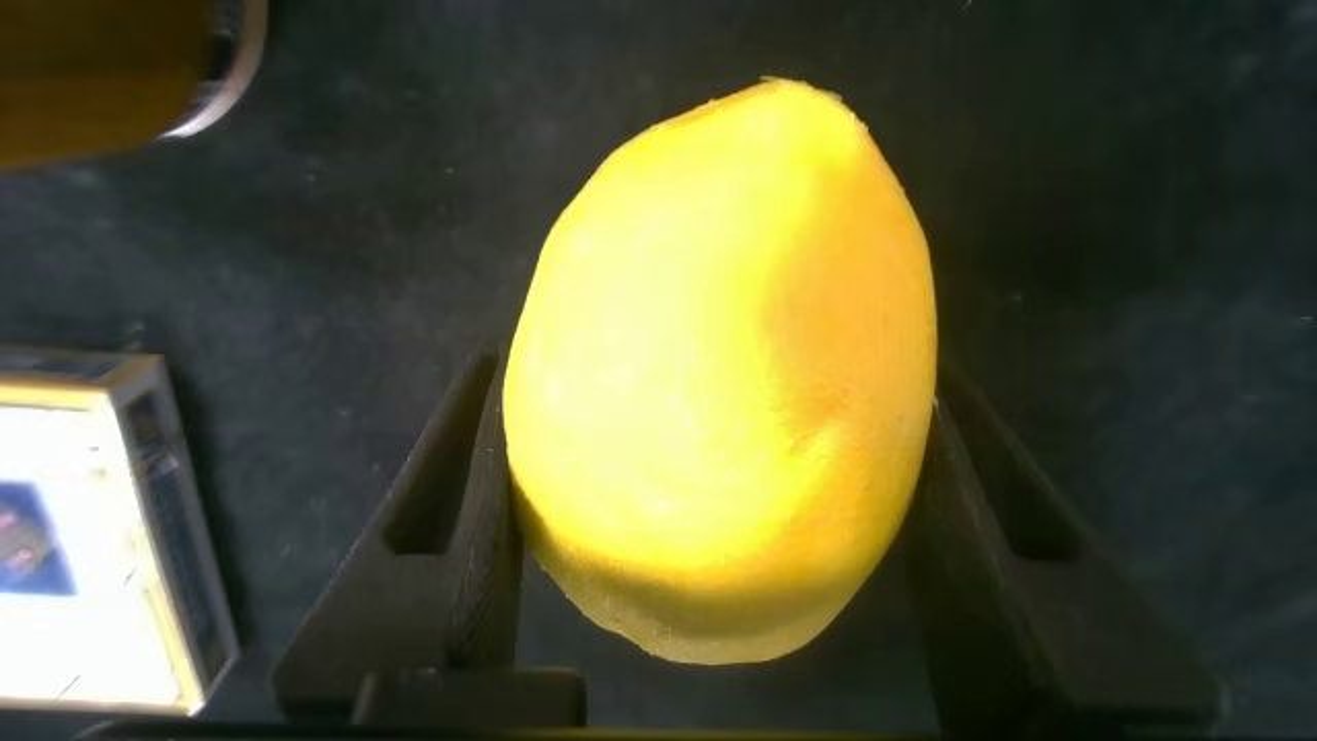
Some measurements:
For the lemon at [719, 371], the width is 0.06 metres.
The distance between the lens and the lemon at [719, 371] is 0.08 metres.
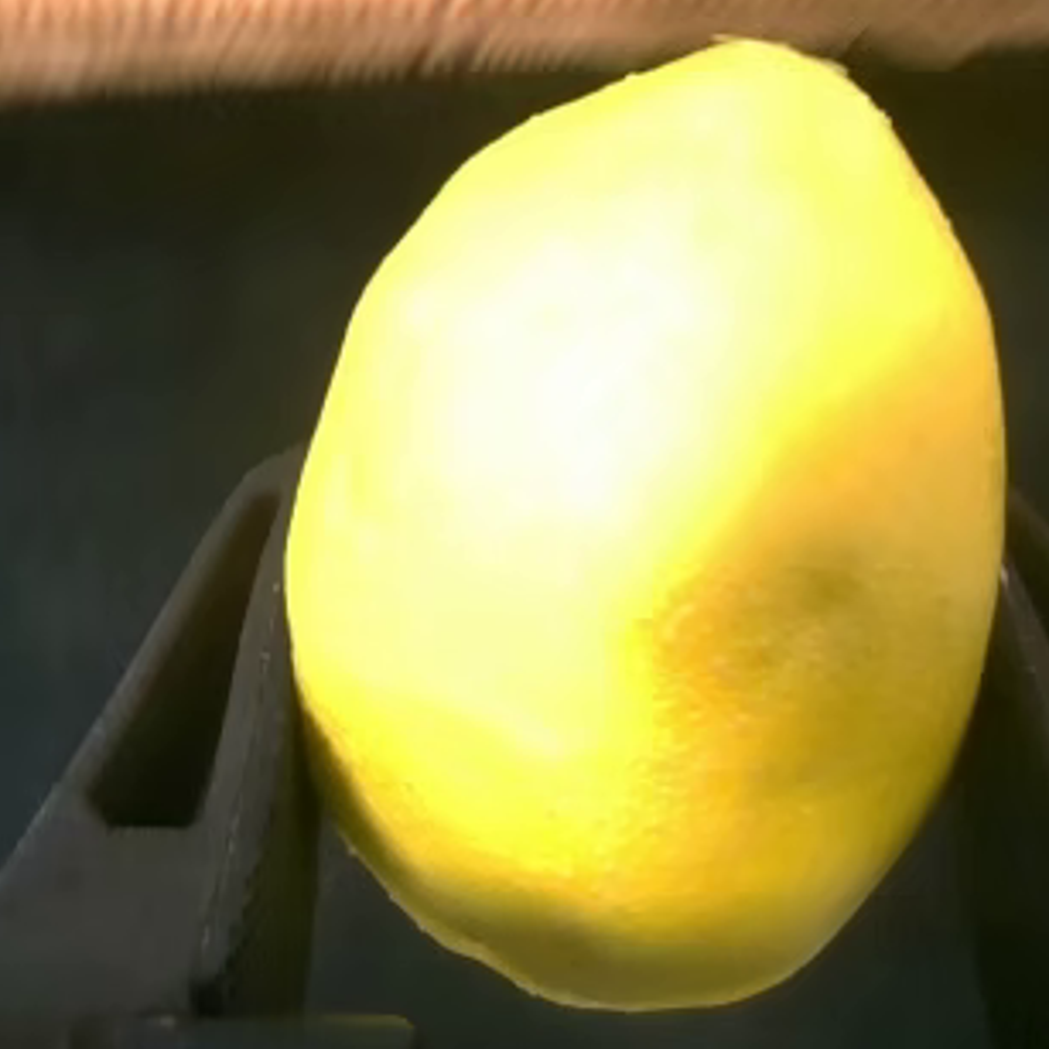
The distance between the lens and the lemon at [644, 524] is 0.08 metres.
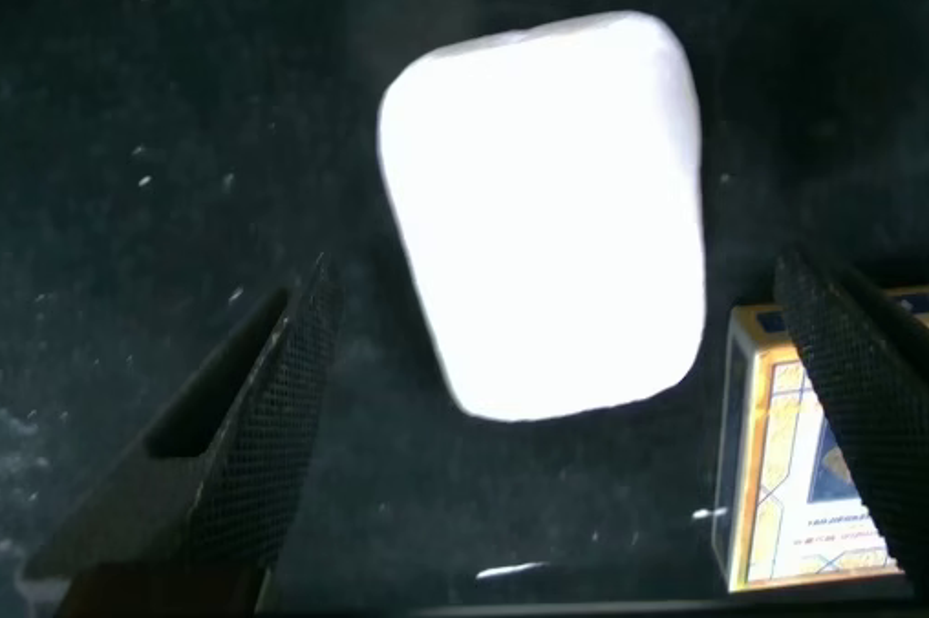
The distance between the lens and the white block at [545, 214] is 0.11 metres.
